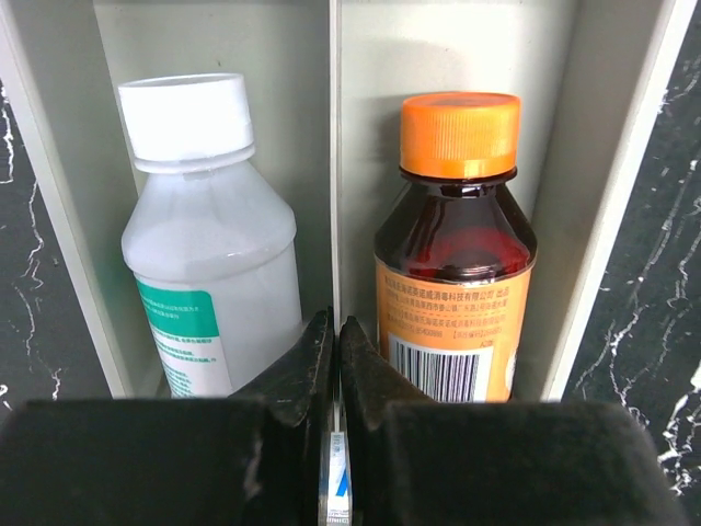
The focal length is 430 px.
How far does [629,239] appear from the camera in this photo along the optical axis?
0.680 ft

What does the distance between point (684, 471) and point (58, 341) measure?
1.317ft

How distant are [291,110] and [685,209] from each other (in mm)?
189

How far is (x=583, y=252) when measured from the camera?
129mm

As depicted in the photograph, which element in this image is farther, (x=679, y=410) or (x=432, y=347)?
(x=679, y=410)

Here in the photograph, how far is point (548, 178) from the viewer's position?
0.148 metres

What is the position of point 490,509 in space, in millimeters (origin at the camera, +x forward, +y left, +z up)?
(29, -10, -16)

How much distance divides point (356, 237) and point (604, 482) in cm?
13.7

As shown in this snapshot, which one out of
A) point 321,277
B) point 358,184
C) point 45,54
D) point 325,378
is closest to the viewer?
point 325,378

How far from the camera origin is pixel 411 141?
0.108 m

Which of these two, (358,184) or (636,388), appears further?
(636,388)

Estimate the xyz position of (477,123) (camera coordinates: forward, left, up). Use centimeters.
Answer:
(9.8, -3.1, 3.3)

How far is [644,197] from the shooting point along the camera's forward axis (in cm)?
19.7

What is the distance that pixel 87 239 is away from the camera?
0.134 m

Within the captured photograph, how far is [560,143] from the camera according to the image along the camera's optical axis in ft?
0.462

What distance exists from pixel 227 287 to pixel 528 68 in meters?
0.117

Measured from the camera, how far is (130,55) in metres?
0.143
